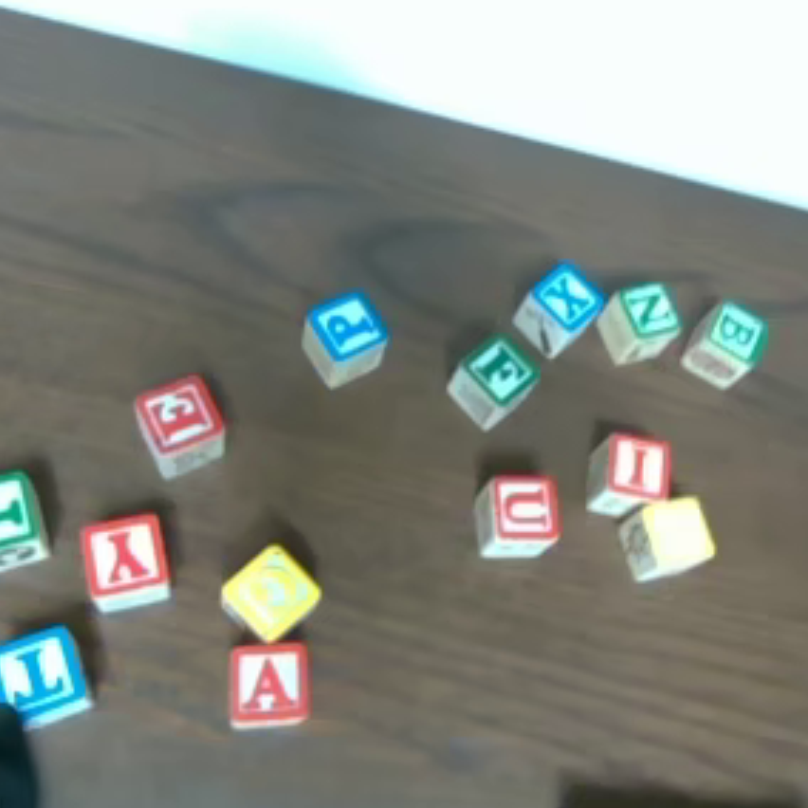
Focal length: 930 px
> What would you say the width of the yellow block at 268,596 is? Give it in mm. No need to be exact. Format: JSON
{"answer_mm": 31}
> Say the depth of the yellow block at 268,596. Give it in mm. No need to be exact. Format: JSON
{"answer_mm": 381}
